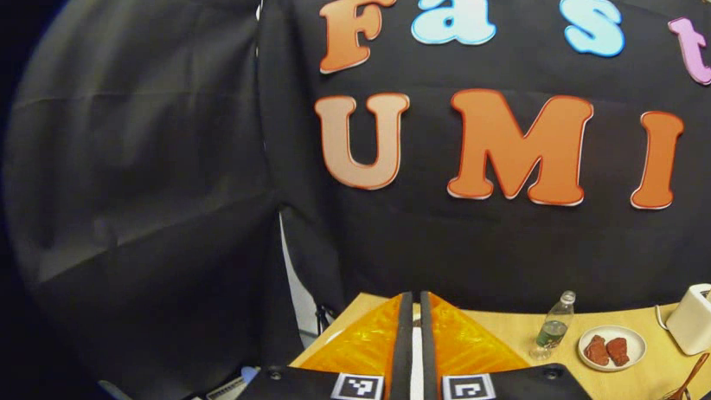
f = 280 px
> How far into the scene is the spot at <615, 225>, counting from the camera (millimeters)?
478 mm.
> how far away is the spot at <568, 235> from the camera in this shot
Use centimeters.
56.1 cm.
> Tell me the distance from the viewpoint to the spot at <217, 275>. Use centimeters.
84.8 cm.
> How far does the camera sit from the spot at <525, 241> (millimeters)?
635 mm.
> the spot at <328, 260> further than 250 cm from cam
No.
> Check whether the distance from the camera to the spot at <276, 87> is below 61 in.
Yes.
